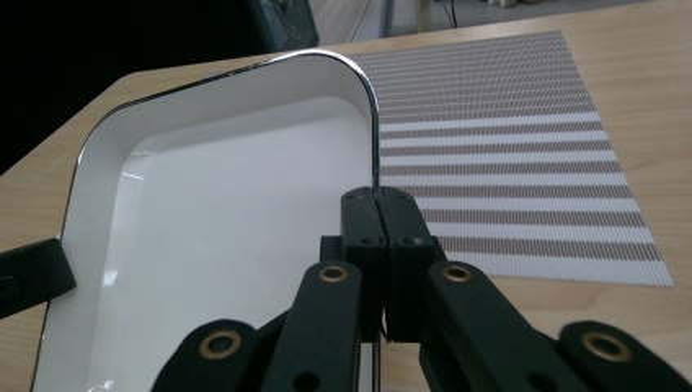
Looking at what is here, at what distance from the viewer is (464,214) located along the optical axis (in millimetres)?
235

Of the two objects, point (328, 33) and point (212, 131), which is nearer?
point (212, 131)

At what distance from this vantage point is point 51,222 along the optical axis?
0.34 m

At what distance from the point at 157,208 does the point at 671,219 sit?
281 millimetres

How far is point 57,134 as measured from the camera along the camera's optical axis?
0.48m

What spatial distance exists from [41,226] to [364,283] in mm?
395

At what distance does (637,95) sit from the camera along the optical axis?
27.6cm

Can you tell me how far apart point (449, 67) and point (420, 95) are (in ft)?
0.18

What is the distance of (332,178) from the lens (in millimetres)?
147

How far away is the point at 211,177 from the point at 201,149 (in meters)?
0.02

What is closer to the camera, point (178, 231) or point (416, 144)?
point (178, 231)

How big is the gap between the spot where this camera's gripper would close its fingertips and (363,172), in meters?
0.03

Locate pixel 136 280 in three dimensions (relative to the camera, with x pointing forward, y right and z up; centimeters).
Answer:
(16.6, -9.8, -4.0)

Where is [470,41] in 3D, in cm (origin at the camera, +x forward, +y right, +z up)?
(39.5, 14.0, 17.2)

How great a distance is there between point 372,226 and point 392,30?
2.04 metres

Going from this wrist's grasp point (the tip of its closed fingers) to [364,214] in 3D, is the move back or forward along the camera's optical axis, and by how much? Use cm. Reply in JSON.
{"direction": "back", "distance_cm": 2.4}

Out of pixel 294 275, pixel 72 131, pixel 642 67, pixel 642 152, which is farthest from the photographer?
pixel 72 131

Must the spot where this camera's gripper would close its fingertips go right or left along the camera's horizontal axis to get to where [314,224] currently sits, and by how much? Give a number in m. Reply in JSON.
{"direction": "left", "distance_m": 0.021}

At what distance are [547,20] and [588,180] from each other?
0.25m

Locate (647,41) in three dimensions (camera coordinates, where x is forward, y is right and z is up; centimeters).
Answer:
(31.9, 27.3, 13.9)

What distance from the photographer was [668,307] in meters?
0.17

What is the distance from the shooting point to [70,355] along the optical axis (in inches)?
5.74

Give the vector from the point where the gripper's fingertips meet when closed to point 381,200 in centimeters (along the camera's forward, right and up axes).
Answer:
(-1.6, 0.1, 0.5)

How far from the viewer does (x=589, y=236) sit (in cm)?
20.4

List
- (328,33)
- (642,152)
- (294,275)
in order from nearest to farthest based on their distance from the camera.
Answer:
(294,275) < (642,152) < (328,33)

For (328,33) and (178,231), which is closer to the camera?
(178,231)

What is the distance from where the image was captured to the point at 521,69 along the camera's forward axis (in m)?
0.34
